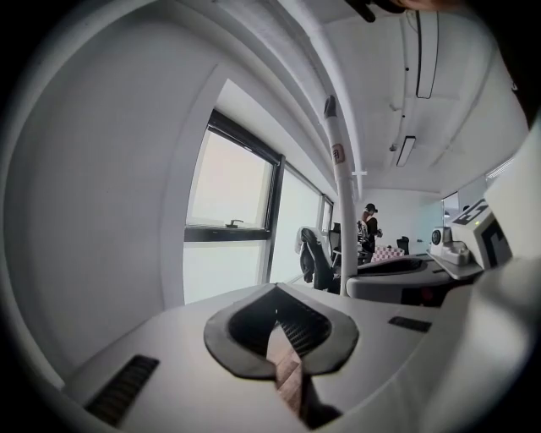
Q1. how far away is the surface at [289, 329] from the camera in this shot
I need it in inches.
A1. 3.3 in

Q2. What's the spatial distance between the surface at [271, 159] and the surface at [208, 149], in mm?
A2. 634 mm

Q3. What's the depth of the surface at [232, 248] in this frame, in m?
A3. 1.058 m

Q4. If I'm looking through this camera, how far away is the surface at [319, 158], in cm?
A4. 154.7 cm

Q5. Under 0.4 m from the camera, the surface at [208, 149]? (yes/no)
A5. no

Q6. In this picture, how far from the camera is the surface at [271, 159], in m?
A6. 1.237 m

